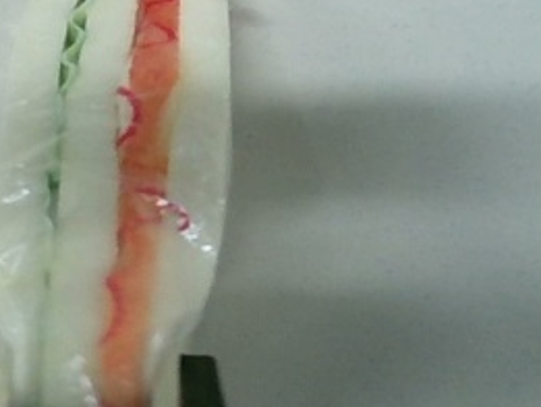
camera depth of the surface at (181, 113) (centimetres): 17
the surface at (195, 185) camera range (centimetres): 16
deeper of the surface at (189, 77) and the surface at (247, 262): surface at (247, 262)
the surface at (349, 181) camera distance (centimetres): 24
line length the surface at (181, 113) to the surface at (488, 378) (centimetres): 14
